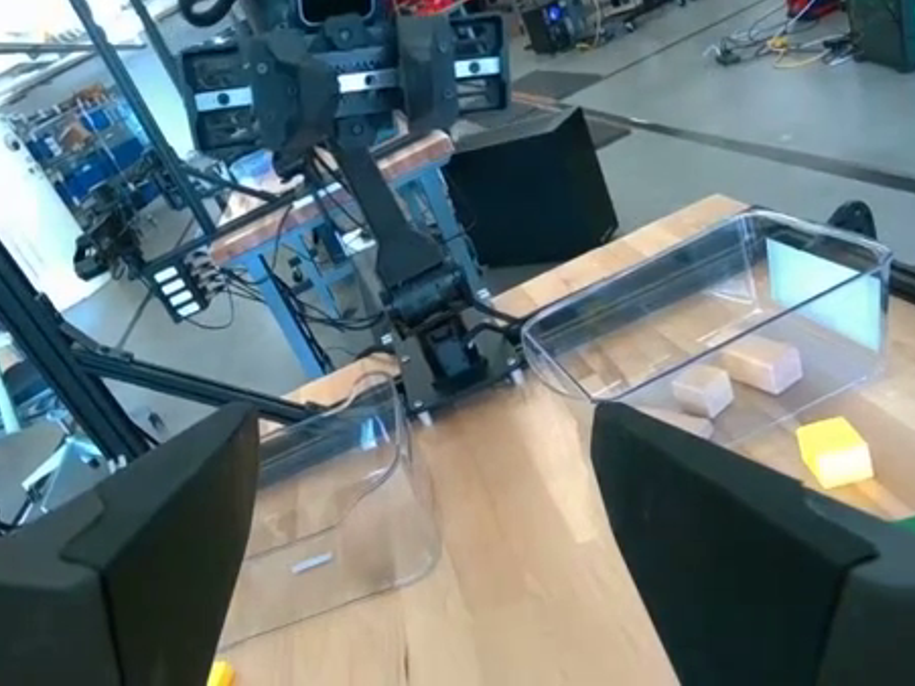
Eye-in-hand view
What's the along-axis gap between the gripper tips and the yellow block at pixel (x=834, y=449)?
Roughly 10.5 inches
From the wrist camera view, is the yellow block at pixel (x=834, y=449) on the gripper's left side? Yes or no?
No
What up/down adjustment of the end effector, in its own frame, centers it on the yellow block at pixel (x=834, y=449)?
Down by 6.9 inches
